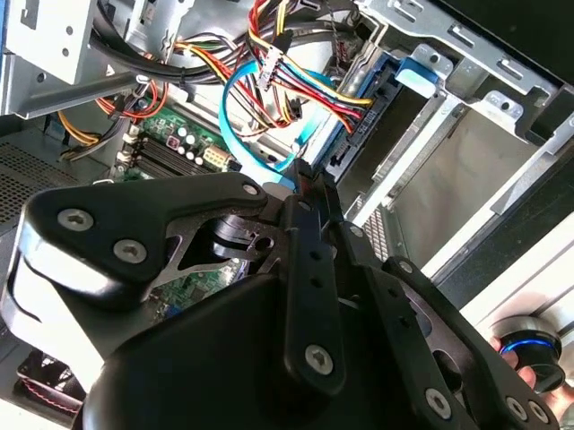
Is point [264, 341] nearer than 60 mm to the camera or not?
Options: Yes | No
Answer: No
Give the depth of point [42, 133] relative to the camera.
Options: 347 mm | 752 mm | 3535 mm | 1631 mm
Answer: 347 mm
Is the camera more than 200 mm away from point [260, 192]?
Options: Yes | No
Answer: No
distance camera point [356, 386]
Options: 71 mm | 137 mm
Answer: 71 mm
What's the z-distance of point [430, 371] from the camera?
Options: 51 mm | 75 mm | 110 mm | 162 mm
Answer: 75 mm
How far from the camera would you say point [340, 335] is?
Options: 41 mm | 73 mm
Answer: 73 mm
